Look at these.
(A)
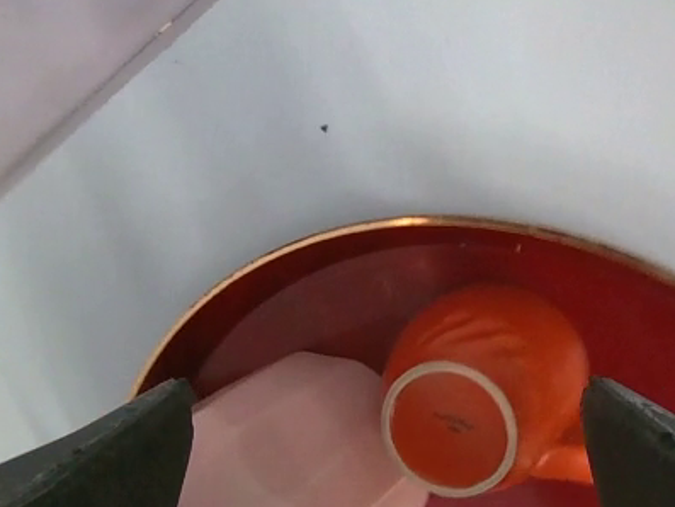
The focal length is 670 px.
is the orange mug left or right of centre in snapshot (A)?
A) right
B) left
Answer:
A)
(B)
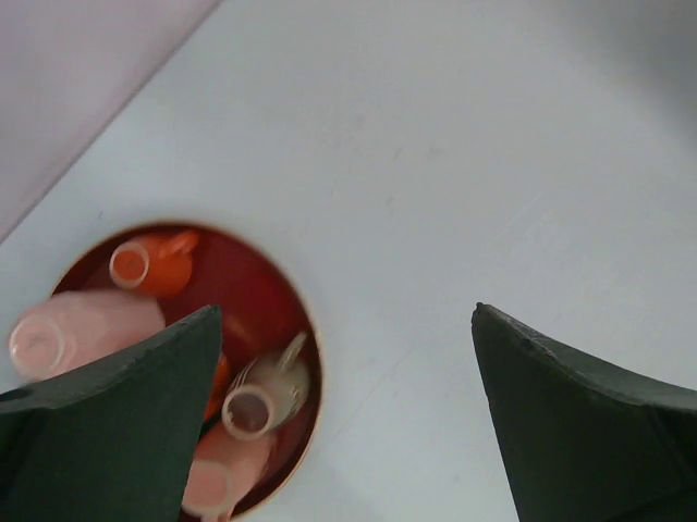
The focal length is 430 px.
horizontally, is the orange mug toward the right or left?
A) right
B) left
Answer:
B)
